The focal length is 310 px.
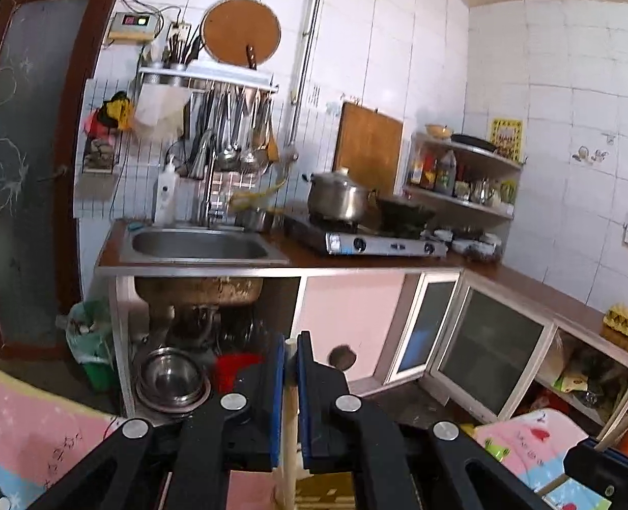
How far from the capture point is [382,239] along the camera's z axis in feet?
3.947

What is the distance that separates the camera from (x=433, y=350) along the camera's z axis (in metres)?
1.552

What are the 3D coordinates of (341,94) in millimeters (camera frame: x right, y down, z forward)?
(154, -819, 1465)

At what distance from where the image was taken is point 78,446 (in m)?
0.208

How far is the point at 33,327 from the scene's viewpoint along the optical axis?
103.4 cm

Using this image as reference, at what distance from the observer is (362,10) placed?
1.356 m

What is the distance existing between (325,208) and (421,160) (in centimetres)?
94.9

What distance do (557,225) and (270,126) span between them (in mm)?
1669

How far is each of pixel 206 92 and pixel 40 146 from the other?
75.1 centimetres

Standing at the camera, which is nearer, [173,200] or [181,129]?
[181,129]

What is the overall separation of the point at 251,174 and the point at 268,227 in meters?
0.245

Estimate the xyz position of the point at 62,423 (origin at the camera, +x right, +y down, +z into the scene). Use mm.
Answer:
(-272, 185, 224)

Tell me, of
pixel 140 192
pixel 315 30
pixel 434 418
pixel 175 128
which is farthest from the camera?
pixel 434 418

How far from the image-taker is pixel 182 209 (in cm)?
123.8

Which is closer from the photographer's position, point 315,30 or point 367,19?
point 315,30

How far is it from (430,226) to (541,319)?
104.9 centimetres

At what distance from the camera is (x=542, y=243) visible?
4.998ft

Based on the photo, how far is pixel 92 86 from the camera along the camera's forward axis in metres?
0.898

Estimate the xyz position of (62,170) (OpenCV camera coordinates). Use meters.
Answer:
(-1.018, -0.361, 0.949)

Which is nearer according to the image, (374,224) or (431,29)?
(374,224)

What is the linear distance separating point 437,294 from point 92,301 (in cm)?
156.4

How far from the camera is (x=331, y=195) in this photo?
118.8 centimetres

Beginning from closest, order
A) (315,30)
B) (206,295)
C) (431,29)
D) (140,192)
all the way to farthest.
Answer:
(206,295), (140,192), (315,30), (431,29)
